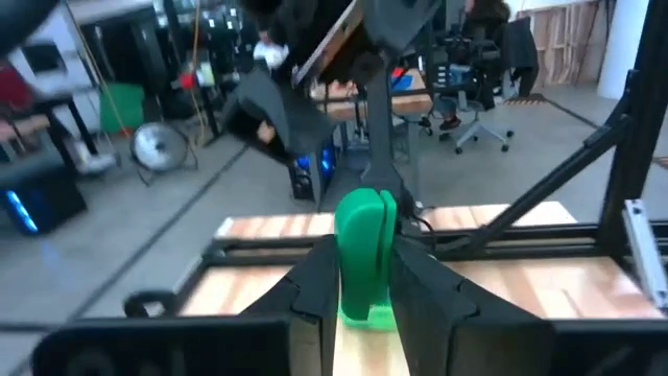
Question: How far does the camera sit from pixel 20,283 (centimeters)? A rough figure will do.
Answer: 220 centimeters

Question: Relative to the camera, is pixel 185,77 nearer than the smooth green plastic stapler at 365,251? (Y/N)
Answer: N

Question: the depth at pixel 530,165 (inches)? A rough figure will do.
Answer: 107 inches

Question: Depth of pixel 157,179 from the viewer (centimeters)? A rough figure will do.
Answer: 361 centimeters

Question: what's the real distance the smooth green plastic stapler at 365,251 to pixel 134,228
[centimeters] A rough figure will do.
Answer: 306 centimeters

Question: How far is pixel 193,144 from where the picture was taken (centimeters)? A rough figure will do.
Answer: 443 centimeters

